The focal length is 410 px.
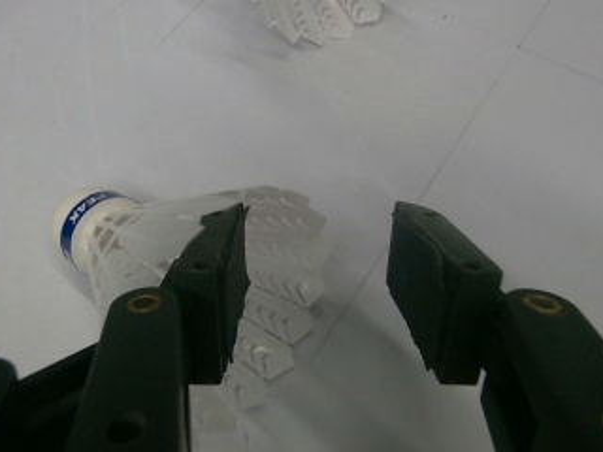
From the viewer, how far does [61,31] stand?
17.0 cm

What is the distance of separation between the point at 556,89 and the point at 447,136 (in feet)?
0.145

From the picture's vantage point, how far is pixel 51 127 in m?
0.154

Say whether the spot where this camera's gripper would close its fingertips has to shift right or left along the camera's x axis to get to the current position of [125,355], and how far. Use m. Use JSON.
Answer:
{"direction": "left", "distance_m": 0.030}

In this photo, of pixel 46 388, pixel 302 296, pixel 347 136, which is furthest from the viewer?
pixel 347 136

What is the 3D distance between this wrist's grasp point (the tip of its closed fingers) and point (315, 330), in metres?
0.028

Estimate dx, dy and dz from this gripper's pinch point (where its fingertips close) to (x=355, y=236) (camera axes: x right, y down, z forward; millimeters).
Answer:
(13, -3, 20)

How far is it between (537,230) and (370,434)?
0.265 feet

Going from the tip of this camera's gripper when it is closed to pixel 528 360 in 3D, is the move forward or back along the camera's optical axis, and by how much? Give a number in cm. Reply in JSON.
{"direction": "back", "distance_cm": 5.3}

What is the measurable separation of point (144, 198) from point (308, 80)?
0.245ft

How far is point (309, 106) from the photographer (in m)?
0.151

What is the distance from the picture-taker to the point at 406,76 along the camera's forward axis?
0.153 m

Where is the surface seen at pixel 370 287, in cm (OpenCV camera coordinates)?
(2.1, 1.9, 12.7)

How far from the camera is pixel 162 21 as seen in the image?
6.66 inches

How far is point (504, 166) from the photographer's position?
13.9cm

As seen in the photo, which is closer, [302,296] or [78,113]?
[302,296]

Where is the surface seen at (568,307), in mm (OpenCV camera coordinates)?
(44, 14, 69)

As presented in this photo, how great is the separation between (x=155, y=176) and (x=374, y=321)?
90 millimetres

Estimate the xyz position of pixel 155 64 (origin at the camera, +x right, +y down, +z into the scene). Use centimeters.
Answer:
(-5.9, -6.5, 16.1)

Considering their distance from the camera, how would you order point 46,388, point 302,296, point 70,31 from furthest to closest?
point 70,31
point 302,296
point 46,388

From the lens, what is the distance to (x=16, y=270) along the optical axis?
5.30 inches

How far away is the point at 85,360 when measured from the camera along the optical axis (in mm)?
63

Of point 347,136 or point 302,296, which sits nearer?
point 302,296

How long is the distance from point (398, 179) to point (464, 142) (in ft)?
0.089

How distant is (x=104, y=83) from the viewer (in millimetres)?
159

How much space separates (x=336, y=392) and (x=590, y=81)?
0.140m
